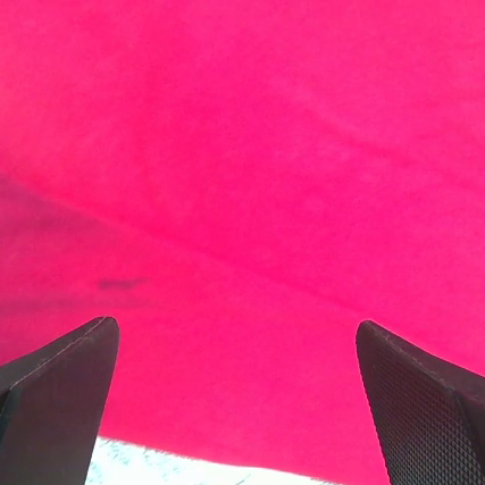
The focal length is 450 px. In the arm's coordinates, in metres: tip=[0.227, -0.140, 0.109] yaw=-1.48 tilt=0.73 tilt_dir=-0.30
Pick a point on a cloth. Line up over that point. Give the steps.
Cloth: pixel (240, 178)
Spot straight below the gripper: (178, 275)
Offset right in the image ≈ 0.034 m
Offset up in the image ≈ 0.049 m
Image right, in the arm's axes = (cos(yaw), sin(yaw)) = (cos(-1.48), sin(-1.48)) = (0.091, -0.996)
Image up, in the arm's axes = (-sin(yaw), cos(yaw)) = (0.996, 0.091)
Move = offset right × image right + offset up × image up = 0.034 × (0.091, -0.996) + 0.049 × (0.996, 0.091) = (0.052, -0.029) m
Target = tip + move = (0.227, -0.140) + (0.052, -0.029) = (0.279, -0.169) m
Length of the move = √(0.052² + (-0.029)²) = 0.060 m
Already lined up (within 0.02 m)? 0.060 ≥ 0.02, so no
